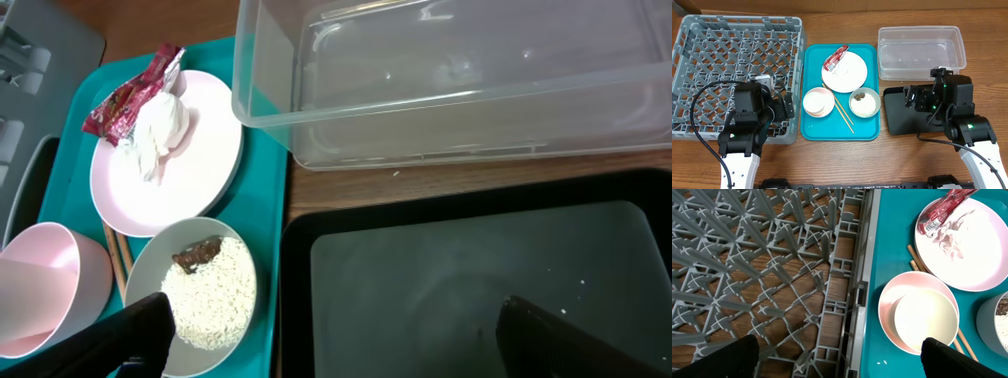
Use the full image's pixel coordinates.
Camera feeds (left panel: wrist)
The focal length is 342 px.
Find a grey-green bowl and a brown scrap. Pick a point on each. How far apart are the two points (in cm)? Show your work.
Grey-green bowl: pixel (159, 246), depth: about 29.1 cm
Brown scrap: pixel (198, 252), depth: about 29.0 cm
Offset across the image: about 3.4 cm
Depth offset = 29.1 - 29.0 = 0.1 cm
Straight-line distance = sqrt(offset across the image^2 + depth offset^2) = sqrt(3.4^2 + 0.1^2) = 3.4 cm
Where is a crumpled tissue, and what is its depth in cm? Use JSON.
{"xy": [159, 126], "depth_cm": 33.9}
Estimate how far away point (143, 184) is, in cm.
36.2
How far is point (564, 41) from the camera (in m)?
0.283
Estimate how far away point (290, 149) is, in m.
0.289
